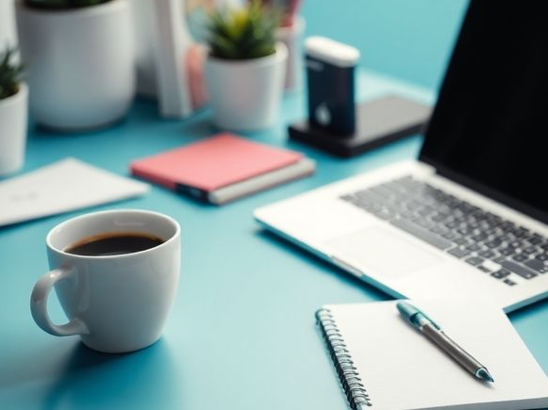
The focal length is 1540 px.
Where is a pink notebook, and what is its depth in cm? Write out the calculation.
Pixel: (213, 164)
Opposite edges: (132, 172), (300, 155)
Size in the image = sqrt((300 - 132)^2 + (172 - 155)^2) = 169 px
Real size ≈ 15.5 cm
Depth = focal length * real size / size in the image = 1540 * 15.5 / 169 = 141.2 cm
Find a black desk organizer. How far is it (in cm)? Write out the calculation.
Pixel: (368, 127)
Opposite edges: (290, 138), (430, 112)
Size in the image = sqrt((430 - 290)^2 + (138 - 112)^2) = 142 px
Real size ≈ 13.9 cm
Depth = focal length * real size / size in the image = 1540 * 13.9 / 142 = 150.7 cm
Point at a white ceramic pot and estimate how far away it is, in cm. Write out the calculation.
Pixel: (78, 63)
Opposite edges: (66, 9), (91, 128)
Size in the image = sqrt((91 - 66)^2 + (128 - 9)^2) = 122 px
Real size ≈ 11.7 cm
Depth = focal length * real size / size in the image = 1540 * 11.7 / 122 = 147.7 cm
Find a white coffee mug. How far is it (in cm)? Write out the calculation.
Pixel: (109, 281)
Opposite edges: (46, 331), (179, 229)
Size in the image = sqrt((179 - 46)^2 + (331 - 229)^2) = 168 px
Real size ≈ 12.1 cm
Depth = focal length * real size / size in the image = 1540 * 12.1 / 168 = 110.9 cm
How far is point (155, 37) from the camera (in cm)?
154.4
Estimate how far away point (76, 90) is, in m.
1.481
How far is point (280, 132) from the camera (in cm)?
151.7
